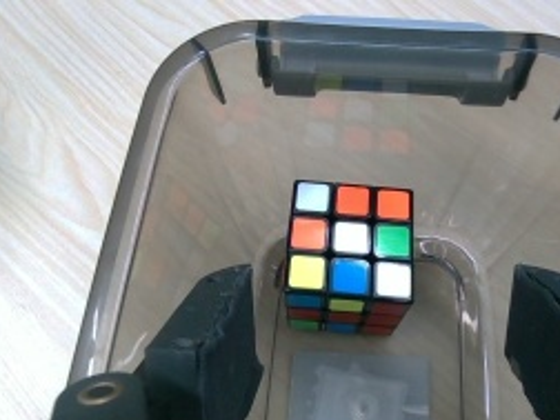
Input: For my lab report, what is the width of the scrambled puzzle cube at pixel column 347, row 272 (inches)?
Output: 2.1
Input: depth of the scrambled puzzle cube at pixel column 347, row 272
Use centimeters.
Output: 20.6
